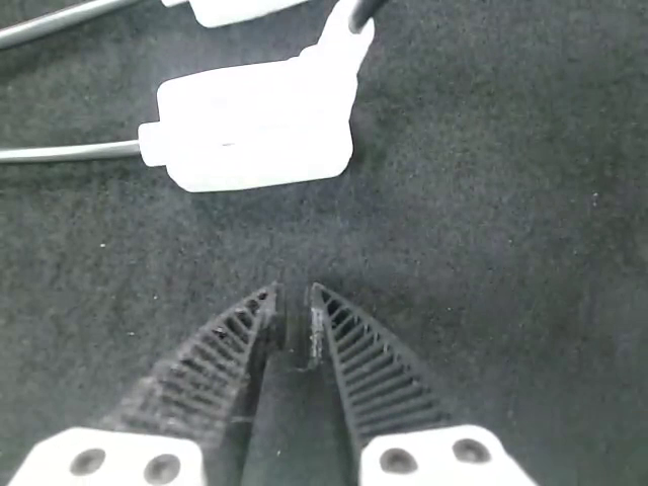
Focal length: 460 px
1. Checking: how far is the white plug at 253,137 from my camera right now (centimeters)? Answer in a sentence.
The estimated depth of the white plug at 253,137 from the camera is 11.9 centimeters.
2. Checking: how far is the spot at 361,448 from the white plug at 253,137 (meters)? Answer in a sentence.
The distance of the spot at 361,448 from the white plug at 253,137 is about 0.077 meters.
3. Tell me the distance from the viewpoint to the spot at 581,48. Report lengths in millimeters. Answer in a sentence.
Along the camera's viewing axis, the spot at 581,48 is 143 millimeters out.
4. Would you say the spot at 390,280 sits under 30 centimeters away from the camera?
yep
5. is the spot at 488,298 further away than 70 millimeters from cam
yep
